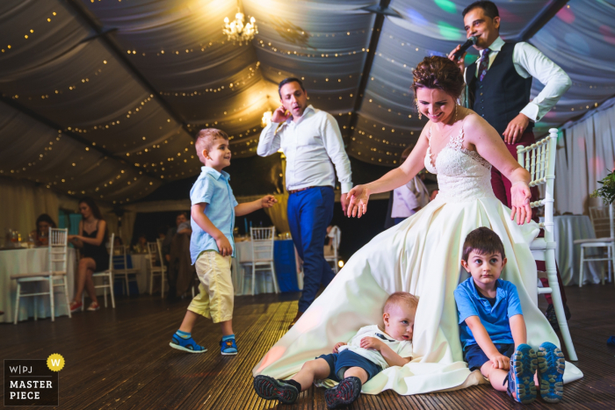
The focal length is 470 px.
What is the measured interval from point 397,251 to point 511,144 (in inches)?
37.3

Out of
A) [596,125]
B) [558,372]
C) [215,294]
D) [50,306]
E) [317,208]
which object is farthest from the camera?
[596,125]

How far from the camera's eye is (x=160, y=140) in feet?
32.1

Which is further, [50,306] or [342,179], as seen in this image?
[50,306]

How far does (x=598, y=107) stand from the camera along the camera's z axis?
743 cm

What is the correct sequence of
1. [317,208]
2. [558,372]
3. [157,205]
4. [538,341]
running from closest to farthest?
[558,372] → [538,341] → [317,208] → [157,205]

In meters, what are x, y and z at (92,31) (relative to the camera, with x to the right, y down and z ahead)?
(-2.52, -2.04, 5.53)

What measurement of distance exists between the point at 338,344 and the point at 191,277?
5313mm

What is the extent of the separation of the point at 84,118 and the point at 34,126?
72cm

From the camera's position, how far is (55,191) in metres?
10.2

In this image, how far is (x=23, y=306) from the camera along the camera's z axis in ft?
16.6

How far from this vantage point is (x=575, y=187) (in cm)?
839

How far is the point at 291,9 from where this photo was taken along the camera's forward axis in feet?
18.4

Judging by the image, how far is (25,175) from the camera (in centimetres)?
843

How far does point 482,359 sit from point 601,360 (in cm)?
58

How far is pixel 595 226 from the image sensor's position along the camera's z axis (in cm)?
726

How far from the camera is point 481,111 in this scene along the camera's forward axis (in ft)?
8.20

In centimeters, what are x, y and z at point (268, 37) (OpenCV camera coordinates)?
(-58, -248, 695)

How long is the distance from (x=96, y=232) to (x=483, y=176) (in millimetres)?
5108

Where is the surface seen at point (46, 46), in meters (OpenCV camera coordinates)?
(-2.88, -1.74, 5.19)

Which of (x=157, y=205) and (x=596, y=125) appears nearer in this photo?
(x=596, y=125)

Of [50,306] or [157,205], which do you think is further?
[157,205]

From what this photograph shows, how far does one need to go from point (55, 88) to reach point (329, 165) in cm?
484
